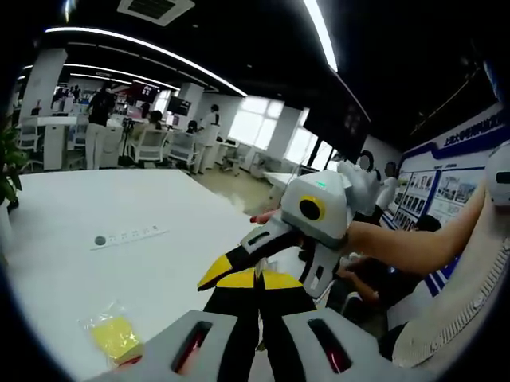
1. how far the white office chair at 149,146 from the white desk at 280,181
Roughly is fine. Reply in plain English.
204 cm or so.
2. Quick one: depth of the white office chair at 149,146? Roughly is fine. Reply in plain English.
It's 214 cm away.
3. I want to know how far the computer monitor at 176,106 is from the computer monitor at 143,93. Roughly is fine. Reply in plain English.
Just about 84 cm.
